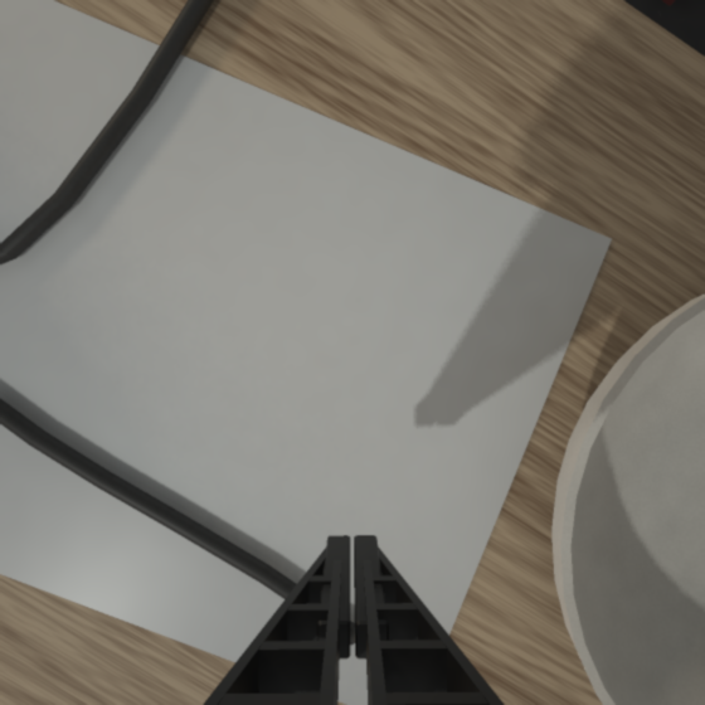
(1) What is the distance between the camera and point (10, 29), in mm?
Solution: 166 mm
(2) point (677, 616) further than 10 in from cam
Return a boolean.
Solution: False
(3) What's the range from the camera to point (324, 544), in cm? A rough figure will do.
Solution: 17 cm
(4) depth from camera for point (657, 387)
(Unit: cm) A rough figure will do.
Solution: 17 cm
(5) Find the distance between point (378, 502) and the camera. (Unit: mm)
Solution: 174 mm
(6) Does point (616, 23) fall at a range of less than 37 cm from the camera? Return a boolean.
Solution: True
